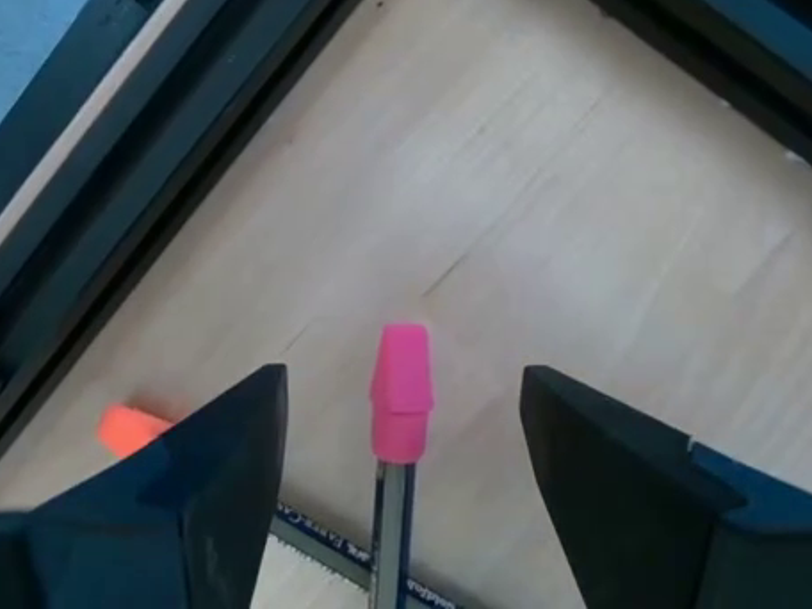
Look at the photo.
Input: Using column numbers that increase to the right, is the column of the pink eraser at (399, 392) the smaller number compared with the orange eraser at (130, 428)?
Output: No.
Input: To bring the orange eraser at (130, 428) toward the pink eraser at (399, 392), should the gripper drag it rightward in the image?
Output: Yes.
